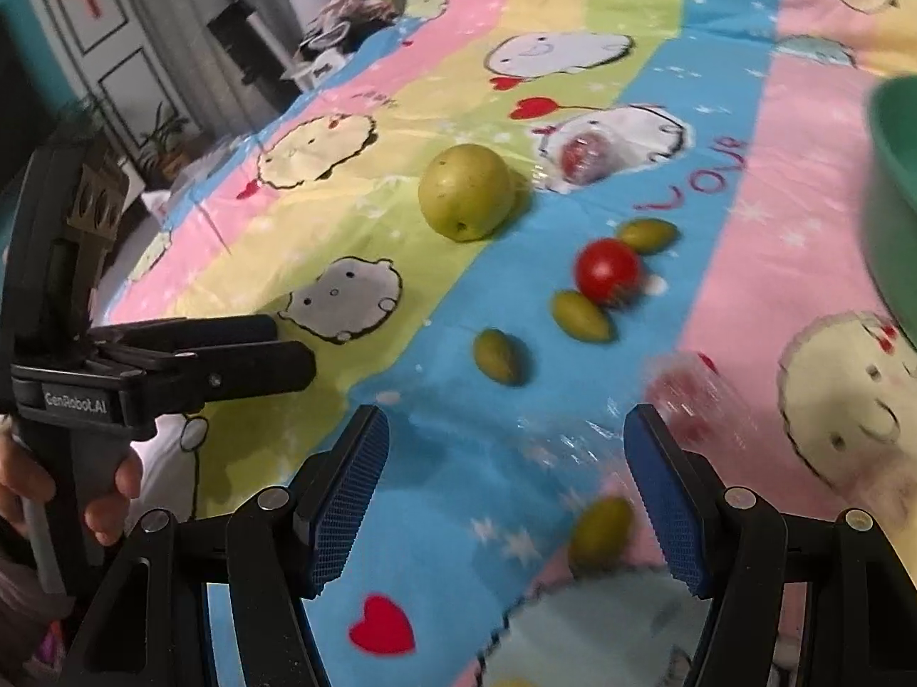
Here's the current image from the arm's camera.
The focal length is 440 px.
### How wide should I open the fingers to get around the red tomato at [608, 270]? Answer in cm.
Around 3.2 cm.

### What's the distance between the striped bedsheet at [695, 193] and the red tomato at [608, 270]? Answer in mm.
Around 97 mm.

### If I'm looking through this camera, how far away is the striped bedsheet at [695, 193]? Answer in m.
Around 0.241 m.

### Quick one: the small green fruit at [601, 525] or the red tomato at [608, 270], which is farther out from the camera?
The red tomato.

